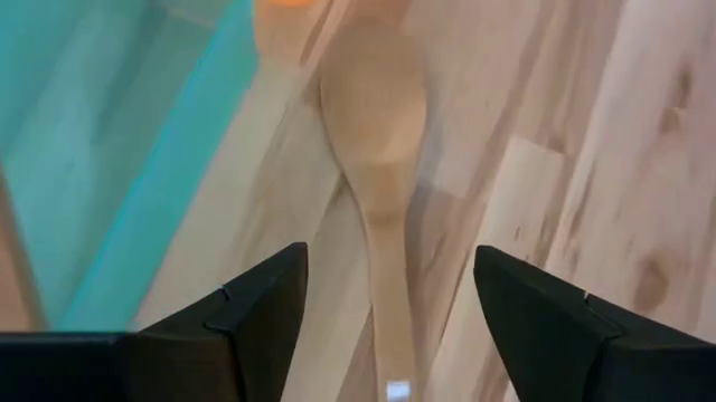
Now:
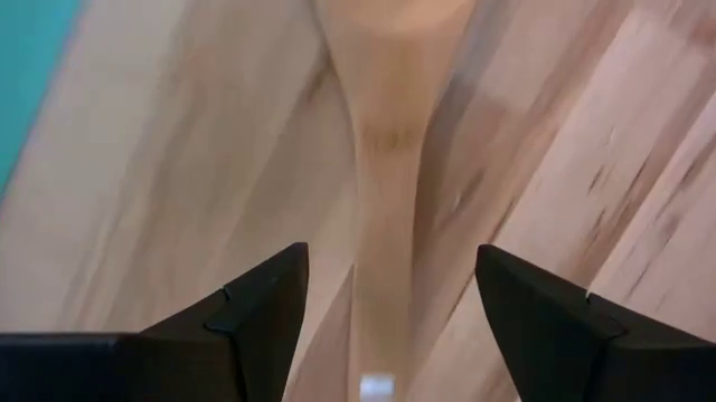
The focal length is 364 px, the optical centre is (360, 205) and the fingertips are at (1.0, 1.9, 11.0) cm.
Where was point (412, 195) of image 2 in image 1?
[402, 254]
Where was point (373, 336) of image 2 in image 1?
[389, 355]
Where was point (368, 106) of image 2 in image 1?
[370, 200]
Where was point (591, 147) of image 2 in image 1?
[509, 214]
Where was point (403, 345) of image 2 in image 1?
[412, 359]
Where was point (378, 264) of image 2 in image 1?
[387, 302]
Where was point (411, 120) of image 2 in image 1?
[396, 207]
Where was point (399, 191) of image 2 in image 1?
[394, 252]
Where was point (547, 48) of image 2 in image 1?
[469, 161]
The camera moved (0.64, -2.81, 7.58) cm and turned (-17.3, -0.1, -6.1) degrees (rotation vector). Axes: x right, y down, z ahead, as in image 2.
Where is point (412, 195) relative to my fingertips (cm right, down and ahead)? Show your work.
Match in image 1: (402, 254)
Lens distortion: small
Without the rotation = (402, 254) rotated by (17.3, 0.1, 6.1) degrees = (403, 148)
Parallax in y = 148 - 195 = -47 px
Pixels from centre = 148 - 205 = -57 px
Depth = (focal length × move down - pixels from centre × move ahead) / parallax = (364 × (-2.81) - (-57) × 7.58) / (-47) = (-1022.84 - (-432.06)) / (-47) = -590.78 / (-47) = 12.6 cm
Right of the camera = (x - centre x) × depth / focal length = (412 - 360) × 12.6 / 364 = 1.8 cm
Down from the camera = (y - centre y) × depth / focal length = (195 - 205) × 12.6 / 364 = -0.3 cm
Offset = (right, down, depth) - fingertips = (1.8, -0.3, 12.6) - (1.0, 1.9, 11.0) = (0.8, -2.2, 1.6) cm
If I closed now, would that point be between the fingertips? no
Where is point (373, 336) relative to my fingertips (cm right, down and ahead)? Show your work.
Match in image 1: (389, 355)
Lens distortion: small
Without the rotation = (389, 355) rotated by (17.3, 0.1, 6.1) degrees = (378, 240)
Parallax in y = 240 - 336 = -96 px
Pixels from centre = 240 - 205 = 35 px
Depth = (focal length × move down - pixels from centre × move ahead) / parallax = (364 × (-2.81) - 35 × 7.58) / (-96) = (-1022.84 - 265.3) / (-96) = -1288.14 / (-96) = 13.4 cm
Right of the camera = (x - centre x) × depth / focal length = (373 - 360) × 13.4 / 364 = 0.5 cm
Down from the camera = (y - centre y) × depth / focal length = (336 - 205) × 13.4 / 364 = 4.8 cm
Offset = (right, down, depth) - fingertips = (0.5, 4.8, 13.4) - (1.0, 1.9, 11.0) = (-0.5, 2.9, 2.4) cm
If I closed now, would that point be between the fingertips? no
